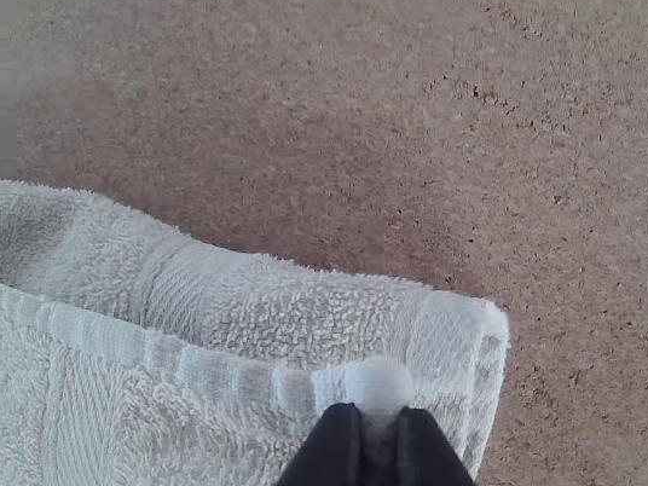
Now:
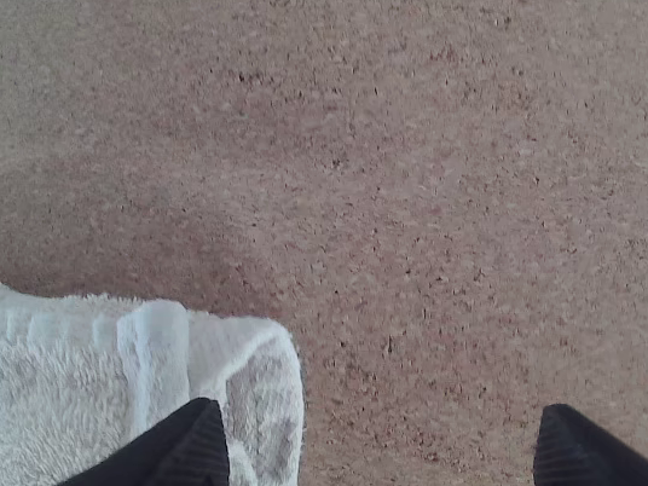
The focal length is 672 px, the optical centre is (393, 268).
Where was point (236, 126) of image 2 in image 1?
[468, 144]
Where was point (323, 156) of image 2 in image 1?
[549, 193]
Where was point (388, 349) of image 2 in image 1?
[575, 380]
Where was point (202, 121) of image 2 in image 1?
[433, 130]
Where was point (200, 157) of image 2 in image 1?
[426, 165]
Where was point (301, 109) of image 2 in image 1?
[534, 143]
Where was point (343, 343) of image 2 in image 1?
[536, 368]
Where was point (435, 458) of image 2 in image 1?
[592, 484]
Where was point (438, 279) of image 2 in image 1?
[630, 326]
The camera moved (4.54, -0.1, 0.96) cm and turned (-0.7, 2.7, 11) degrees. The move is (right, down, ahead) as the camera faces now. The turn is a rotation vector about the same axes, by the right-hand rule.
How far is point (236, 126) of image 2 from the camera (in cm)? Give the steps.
In image 1: (468, 144)
Lens distortion: too large to triangulate
Depth: about 16.5 cm
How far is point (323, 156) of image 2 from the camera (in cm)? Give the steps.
In image 1: (549, 193)
Lens distortion: small
Without the rotation = (549, 193) rotated by (0.7, -2.7, -11) degrees = (499, 160)
Shift in x = 499 - 323 = 176 px
Pixels from centre = 499 - 393 = 106 px
Depth = (focal length * move right - pixels from centre * move ahead) / shift = (672 * 4.54 - 106 * 0.96) / 176 = (3050.88 - 101.76) / 176 = 2949.12 / 176 = 16.8 cm
